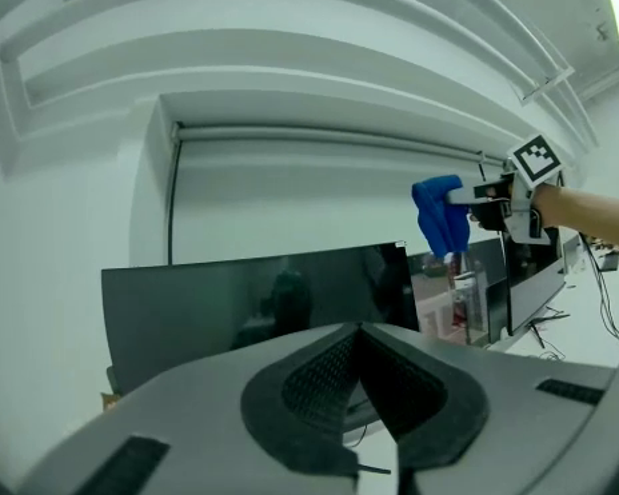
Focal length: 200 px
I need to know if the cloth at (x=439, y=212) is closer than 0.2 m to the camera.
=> No
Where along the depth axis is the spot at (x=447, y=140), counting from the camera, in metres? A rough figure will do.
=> 0.88
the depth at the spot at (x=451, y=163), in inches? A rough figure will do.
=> 37
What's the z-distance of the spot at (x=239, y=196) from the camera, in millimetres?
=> 750
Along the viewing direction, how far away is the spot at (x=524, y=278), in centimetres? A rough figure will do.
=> 44
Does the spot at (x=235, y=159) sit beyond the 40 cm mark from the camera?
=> Yes
